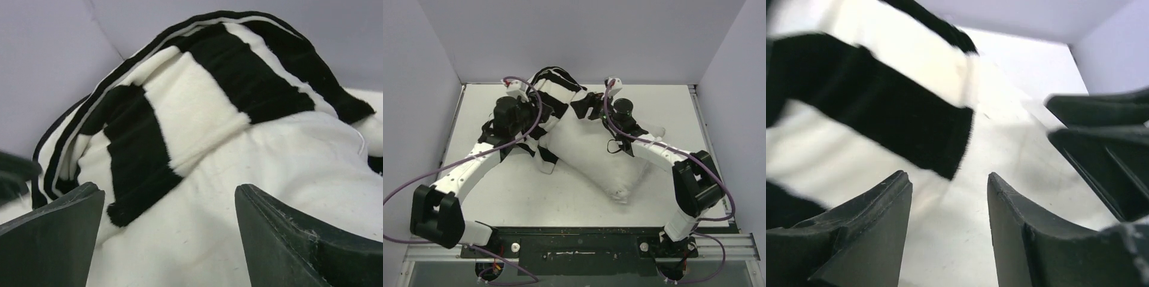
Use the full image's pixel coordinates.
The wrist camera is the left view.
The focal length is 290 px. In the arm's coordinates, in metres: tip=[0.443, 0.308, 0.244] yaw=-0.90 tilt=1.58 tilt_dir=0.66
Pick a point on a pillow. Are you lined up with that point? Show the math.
Pillow: at (299, 161)
Spot straight below the gripper: (208, 235)
Error right in the image ≈ 0.070 m
Error up in the image ≈ 0.044 m
Image right, in the arm's axes = (cos(yaw), sin(yaw)) = (cos(-0.90), sin(-0.90)) = (0.622, -0.783)
Image up, in the arm's axes = (-sin(yaw), cos(yaw)) = (0.783, 0.622)
Move = error right × image right + error up × image up = 0.070 × (0.622, -0.783) + 0.044 × (0.783, 0.622) = (0.078, -0.027) m
Goal = tip + move = (0.443, 0.308) + (0.078, -0.027) = (0.521, 0.281) m
Distance to move = √(0.078² + (-0.027)²) = 0.083 m
Lined up (within 0.02 m)? 0.083 ≥ 0.02, so no
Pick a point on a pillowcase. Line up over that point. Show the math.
Pillowcase: at (193, 81)
Spot straight below the gripper: (208, 235)
Error right in the image ≈ 0.003 m
Error up in the image ≈ 0.151 m
Image right, in the arm's axes = (cos(yaw), sin(yaw)) = (cos(-0.90), sin(-0.90)) = (0.622, -0.783)
Image up, in the arm's axes = (-sin(yaw), cos(yaw)) = (0.783, 0.622)
Move = error right × image right + error up × image up = 0.003 × (0.622, -0.783) + 0.151 × (0.783, 0.622) = (0.120, 0.092) m
Goal = tip + move = (0.443, 0.308) + (0.120, 0.092) = (0.563, 0.400) m
Distance to move = √(0.120² + 0.092²) = 0.151 m
Lined up already (within 0.02 m)? 0.151 ≥ 0.02, so no
